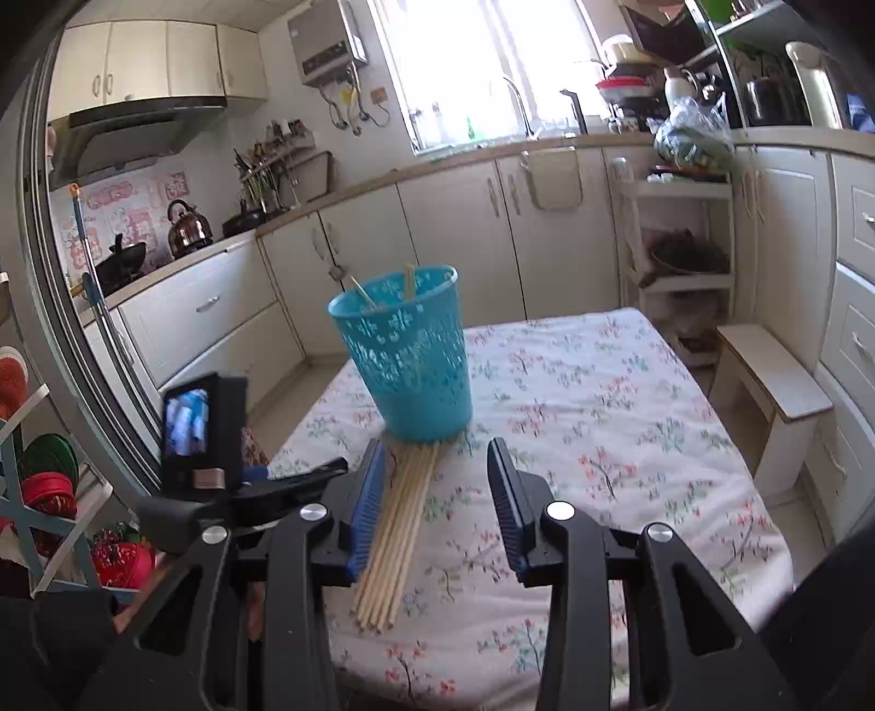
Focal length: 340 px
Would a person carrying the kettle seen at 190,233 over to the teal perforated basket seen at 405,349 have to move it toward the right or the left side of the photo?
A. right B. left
A.
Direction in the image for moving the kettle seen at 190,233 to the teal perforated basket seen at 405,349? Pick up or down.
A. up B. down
B.
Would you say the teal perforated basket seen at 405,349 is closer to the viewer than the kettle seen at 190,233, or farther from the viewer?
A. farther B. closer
B.
